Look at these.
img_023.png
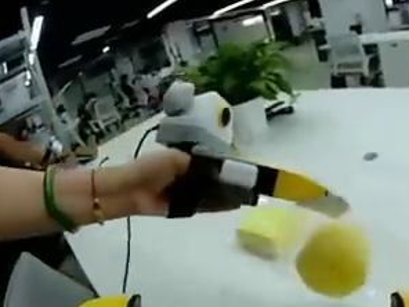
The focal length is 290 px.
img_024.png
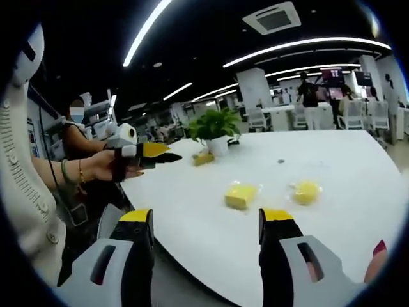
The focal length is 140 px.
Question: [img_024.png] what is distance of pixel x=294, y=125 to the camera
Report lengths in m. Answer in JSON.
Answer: {"estimate_m": 2.76}

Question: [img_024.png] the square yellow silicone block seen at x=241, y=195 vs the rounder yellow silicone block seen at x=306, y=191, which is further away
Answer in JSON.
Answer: {"estimate": "square yellow silicone block"}

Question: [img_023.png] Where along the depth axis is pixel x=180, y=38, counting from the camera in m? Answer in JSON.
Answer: {"estimate_m": 5.37}

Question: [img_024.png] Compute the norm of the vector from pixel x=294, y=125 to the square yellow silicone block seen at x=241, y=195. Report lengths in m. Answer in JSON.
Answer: {"estimate_m": 3.22}

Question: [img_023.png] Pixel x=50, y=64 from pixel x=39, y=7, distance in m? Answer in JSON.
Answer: {"estimate_m": 1.96}

